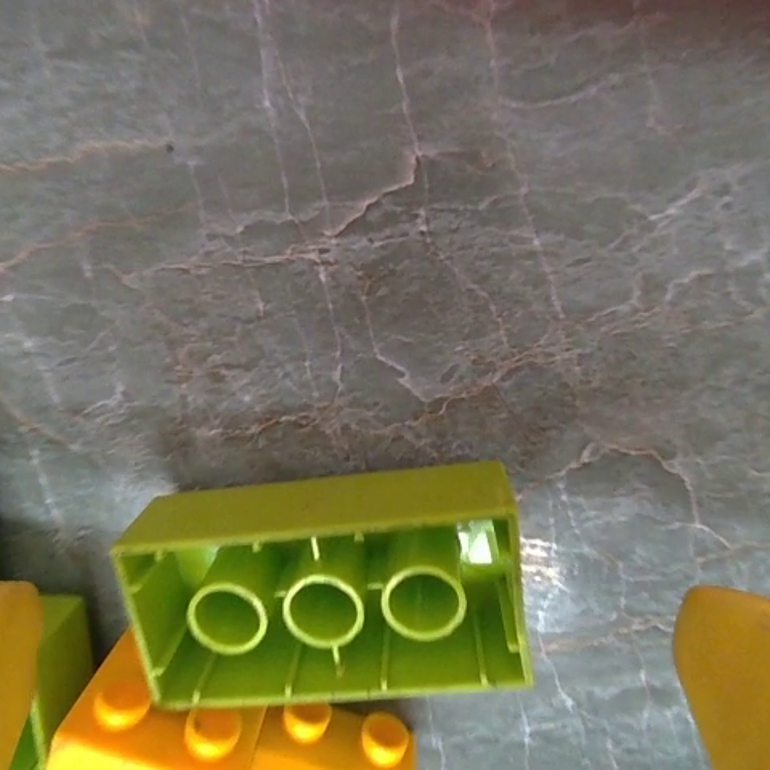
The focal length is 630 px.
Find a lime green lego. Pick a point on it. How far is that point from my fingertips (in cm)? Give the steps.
Where the fingertips would meet: pixel (361, 615), depth ~ 9.3 cm
Lime green lego: pixel (361, 586), depth ~ 10.1 cm
Ahead = object depth - fingertip depth = 10.1 - 9.3 = 0.8 cm
Right of the fingertips ~ 0.0 cm
Down from the fingertips ~ -0.2 cm
Distance = sqrt(ahead**2 + right**2 + down**2) = sqrt(0.8**2 + 0.0**2 + (-0.2)**2) = 0.8 cm
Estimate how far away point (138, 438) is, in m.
0.119
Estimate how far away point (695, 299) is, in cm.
10.3
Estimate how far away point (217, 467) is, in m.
0.119
